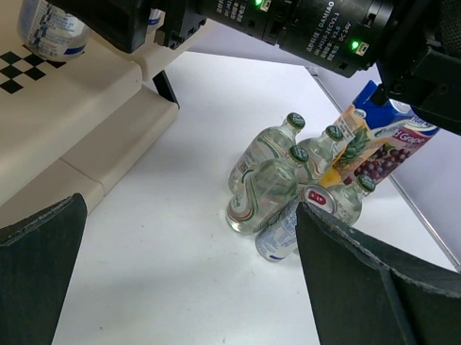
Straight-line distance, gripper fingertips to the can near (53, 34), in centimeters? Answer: 20.8 centimeters
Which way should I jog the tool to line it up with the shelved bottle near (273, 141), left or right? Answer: Right
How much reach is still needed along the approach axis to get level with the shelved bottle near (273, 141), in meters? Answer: 0.282 meters
